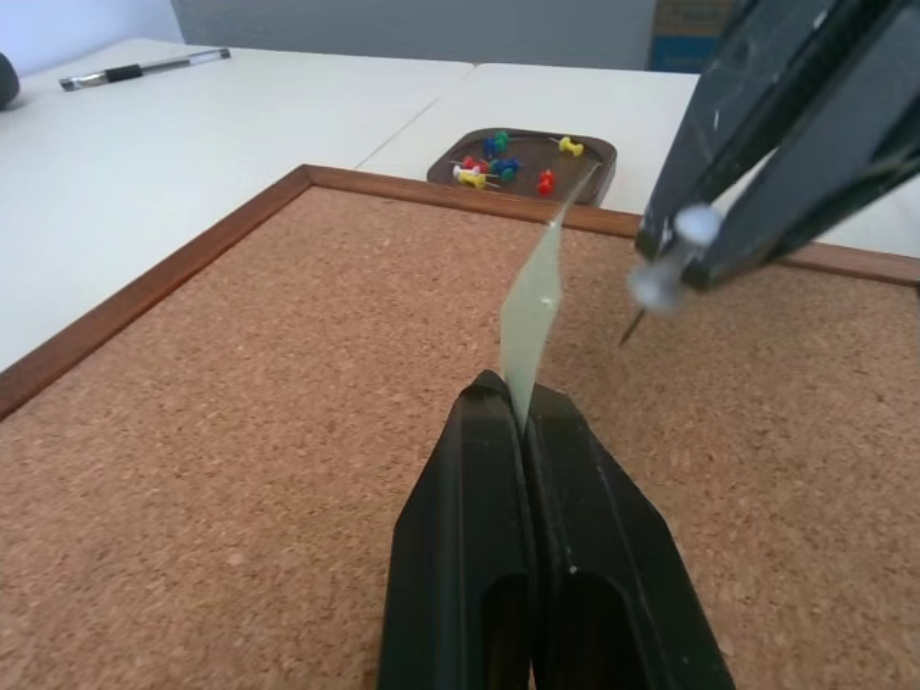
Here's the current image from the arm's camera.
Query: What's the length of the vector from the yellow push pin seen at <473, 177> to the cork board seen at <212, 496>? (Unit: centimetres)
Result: 20.2 cm
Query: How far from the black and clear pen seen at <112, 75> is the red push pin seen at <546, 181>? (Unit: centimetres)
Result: 47.2 cm
